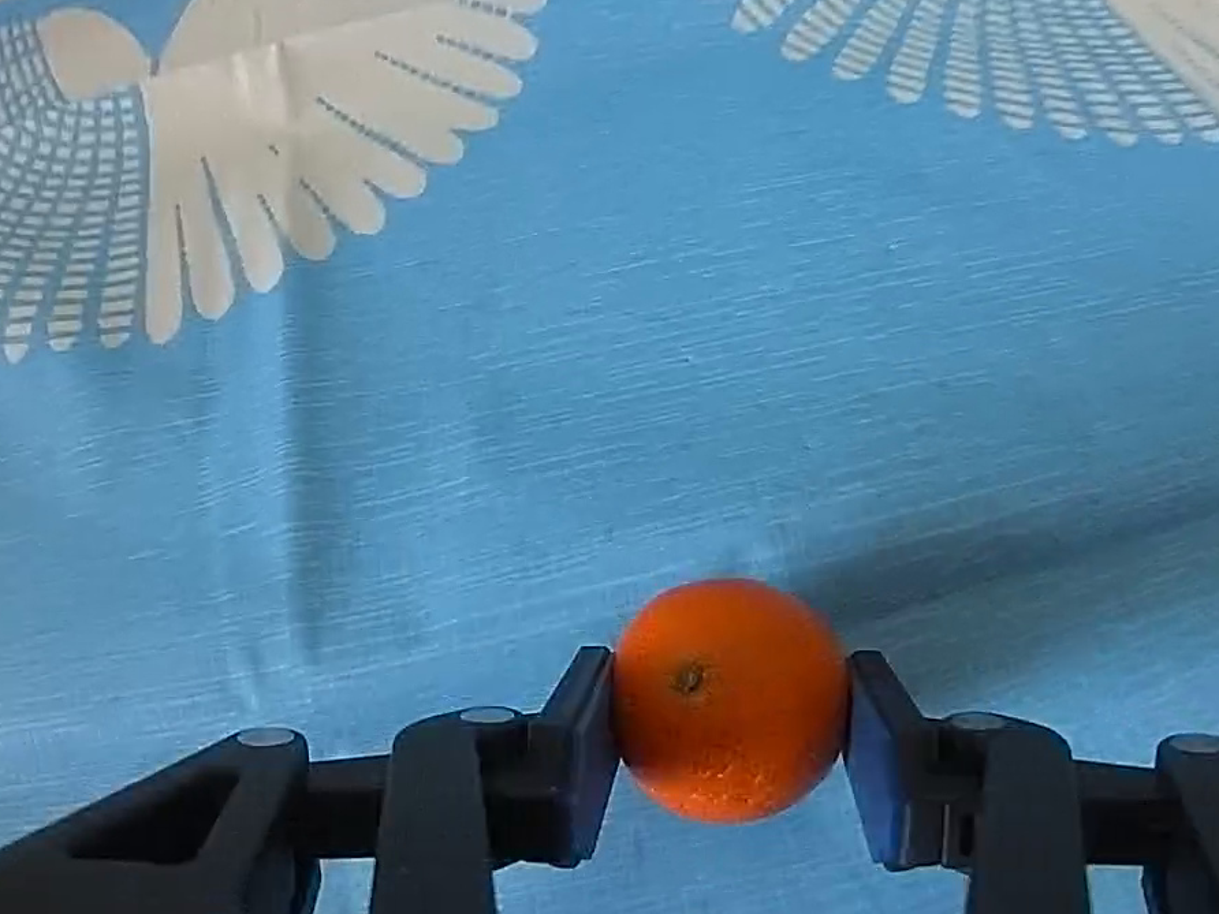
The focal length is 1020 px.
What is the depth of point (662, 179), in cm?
24.5
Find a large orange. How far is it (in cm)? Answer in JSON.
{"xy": [733, 689], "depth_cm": 13.7}
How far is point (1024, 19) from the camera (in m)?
0.289
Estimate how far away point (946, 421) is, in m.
0.210
